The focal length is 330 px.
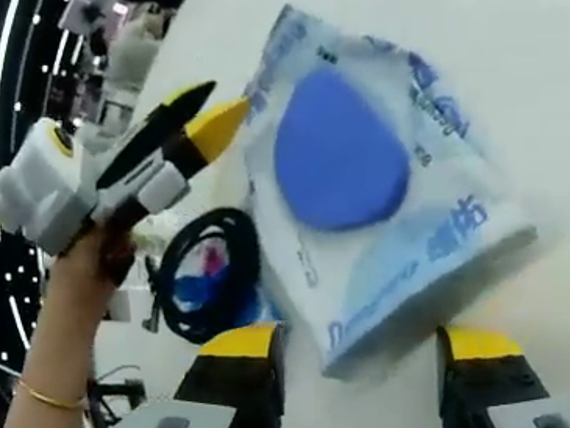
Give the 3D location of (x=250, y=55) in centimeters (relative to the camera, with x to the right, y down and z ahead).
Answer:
(-4.0, -15.7, 30.7)

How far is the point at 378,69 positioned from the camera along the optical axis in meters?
0.158

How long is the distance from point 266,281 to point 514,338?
15.9 centimetres

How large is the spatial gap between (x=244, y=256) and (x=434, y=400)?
0.151 meters

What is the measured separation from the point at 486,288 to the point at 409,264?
0.031 m

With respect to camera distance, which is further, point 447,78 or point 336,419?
point 336,419

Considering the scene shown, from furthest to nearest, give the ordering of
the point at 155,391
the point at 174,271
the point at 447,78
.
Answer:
the point at 155,391
the point at 174,271
the point at 447,78

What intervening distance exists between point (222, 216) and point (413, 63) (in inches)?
7.10

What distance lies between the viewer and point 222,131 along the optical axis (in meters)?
0.226

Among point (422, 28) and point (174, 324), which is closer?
point (422, 28)

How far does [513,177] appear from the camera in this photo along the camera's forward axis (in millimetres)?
100

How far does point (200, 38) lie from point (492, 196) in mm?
546

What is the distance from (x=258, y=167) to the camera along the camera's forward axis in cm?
23.2

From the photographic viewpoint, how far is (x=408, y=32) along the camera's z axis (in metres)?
0.149

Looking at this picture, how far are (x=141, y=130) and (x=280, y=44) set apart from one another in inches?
4.76

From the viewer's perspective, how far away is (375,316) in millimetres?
118

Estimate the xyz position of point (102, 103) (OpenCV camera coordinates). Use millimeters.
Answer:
(-2053, -1100, 3078)

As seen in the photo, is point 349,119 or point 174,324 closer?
point 349,119

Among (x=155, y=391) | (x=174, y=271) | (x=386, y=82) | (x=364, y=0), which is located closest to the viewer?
(x=386, y=82)

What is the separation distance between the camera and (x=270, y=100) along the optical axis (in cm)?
23.7

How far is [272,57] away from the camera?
223 millimetres

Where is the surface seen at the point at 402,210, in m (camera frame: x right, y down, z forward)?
(0.050, -0.001, 0.135)

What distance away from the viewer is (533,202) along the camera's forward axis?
9.3cm
